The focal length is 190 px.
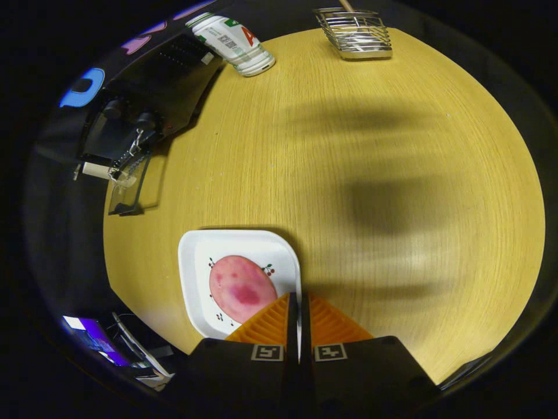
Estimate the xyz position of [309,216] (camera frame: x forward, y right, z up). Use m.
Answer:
(0.160, 0.026, -0.006)

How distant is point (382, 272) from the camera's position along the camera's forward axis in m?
0.126

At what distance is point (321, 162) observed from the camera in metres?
0.159

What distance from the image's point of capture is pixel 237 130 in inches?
8.30

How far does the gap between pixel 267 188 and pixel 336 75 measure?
0.171 metres

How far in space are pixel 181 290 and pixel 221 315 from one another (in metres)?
0.098

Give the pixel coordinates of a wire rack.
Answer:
(356, 32)

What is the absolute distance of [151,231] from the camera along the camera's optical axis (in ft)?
0.955

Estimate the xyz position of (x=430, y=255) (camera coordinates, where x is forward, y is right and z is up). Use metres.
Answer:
(0.109, 0.117, -0.040)

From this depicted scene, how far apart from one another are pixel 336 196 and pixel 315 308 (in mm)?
100

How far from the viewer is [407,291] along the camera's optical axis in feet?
0.374

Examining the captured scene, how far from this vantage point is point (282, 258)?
0.162m

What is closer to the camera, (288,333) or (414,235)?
(288,333)

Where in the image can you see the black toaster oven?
[157,88]

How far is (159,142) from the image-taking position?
0.314m

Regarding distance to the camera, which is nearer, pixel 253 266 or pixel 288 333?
pixel 288 333

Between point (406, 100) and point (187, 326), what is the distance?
1.515ft

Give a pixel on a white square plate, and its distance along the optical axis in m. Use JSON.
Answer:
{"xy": [199, 273], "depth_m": 0.205}

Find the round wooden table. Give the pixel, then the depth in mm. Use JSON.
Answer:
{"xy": [368, 174], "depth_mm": 139}

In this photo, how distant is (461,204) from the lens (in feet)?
0.327

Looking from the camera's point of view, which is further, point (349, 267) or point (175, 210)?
point (175, 210)
